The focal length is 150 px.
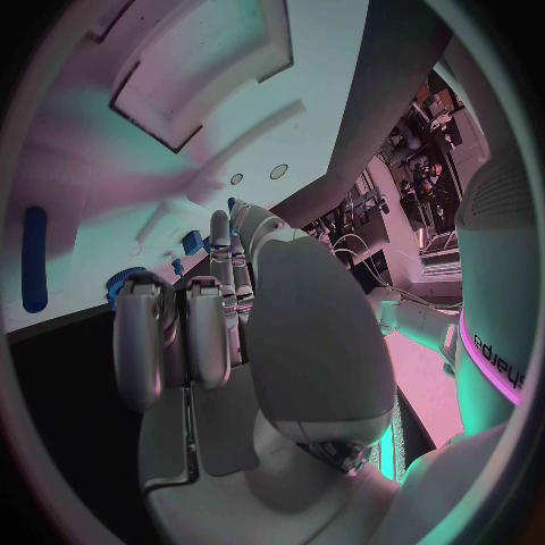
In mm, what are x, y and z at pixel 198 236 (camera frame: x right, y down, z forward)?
(-83, -34, 168)

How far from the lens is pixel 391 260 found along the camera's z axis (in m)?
2.34

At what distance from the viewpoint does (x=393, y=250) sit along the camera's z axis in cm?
233.1

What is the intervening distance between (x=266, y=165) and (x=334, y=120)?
81mm

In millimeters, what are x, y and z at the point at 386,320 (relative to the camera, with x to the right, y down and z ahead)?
(369, 121, 384)

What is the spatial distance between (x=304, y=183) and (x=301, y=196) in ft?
0.22

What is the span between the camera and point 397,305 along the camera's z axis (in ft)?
1.18

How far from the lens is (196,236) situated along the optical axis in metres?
0.17

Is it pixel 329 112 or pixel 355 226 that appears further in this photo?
pixel 355 226

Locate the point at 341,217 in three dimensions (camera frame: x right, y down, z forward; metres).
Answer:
(0.365, -0.220, 0.698)

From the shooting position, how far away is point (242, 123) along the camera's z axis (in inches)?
3.32

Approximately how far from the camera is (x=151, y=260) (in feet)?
0.56

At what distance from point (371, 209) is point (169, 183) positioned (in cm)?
166.9

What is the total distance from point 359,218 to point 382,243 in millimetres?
323

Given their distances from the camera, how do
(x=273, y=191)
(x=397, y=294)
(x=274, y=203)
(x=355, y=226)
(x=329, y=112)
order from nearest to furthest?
(x=329, y=112) < (x=273, y=191) < (x=274, y=203) < (x=397, y=294) < (x=355, y=226)

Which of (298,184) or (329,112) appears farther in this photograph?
(298,184)

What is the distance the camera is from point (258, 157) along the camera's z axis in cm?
11.6

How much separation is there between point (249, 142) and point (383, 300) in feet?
1.61

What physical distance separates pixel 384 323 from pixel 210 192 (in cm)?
52.7

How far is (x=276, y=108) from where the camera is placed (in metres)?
0.08

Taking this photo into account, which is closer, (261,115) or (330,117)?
(261,115)

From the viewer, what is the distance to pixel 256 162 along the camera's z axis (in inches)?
4.79

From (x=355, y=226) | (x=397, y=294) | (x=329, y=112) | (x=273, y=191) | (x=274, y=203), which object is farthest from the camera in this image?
(x=355, y=226)
